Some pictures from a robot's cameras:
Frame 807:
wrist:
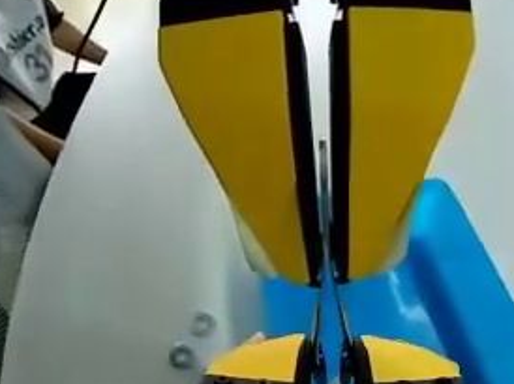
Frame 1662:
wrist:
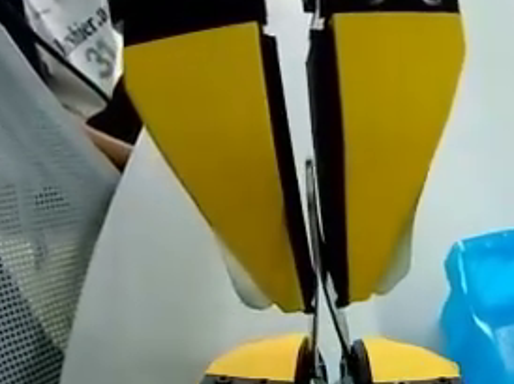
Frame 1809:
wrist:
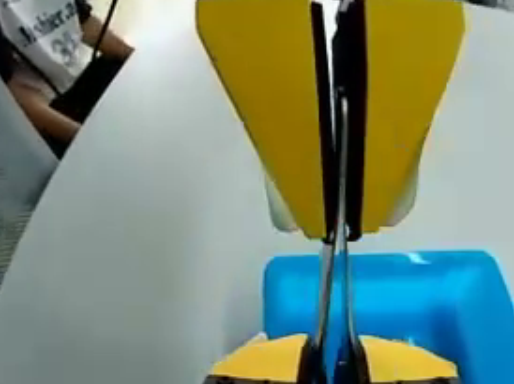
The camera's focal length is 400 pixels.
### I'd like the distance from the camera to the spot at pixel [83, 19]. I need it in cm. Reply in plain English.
The spot at pixel [83, 19] lies at roughly 80.2cm from the camera.

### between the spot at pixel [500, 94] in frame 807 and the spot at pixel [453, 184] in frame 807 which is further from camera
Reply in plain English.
Between the spot at pixel [453, 184] in frame 807 and the spot at pixel [500, 94] in frame 807, the one that lies farther from the camera is the spot at pixel [500, 94] in frame 807.

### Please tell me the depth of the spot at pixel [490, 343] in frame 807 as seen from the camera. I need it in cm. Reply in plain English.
Relative to the camera, the spot at pixel [490, 343] in frame 807 sits at a depth of 17.8cm.

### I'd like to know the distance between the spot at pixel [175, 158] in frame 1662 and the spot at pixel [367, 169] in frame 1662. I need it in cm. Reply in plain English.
The spot at pixel [367, 169] in frame 1662 lies at a distance from the spot at pixel [175, 158] in frame 1662 of about 2.8cm.

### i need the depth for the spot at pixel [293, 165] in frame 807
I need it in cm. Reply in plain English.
Along the camera's viewing axis, the spot at pixel [293, 165] in frame 807 is 6.2cm out.

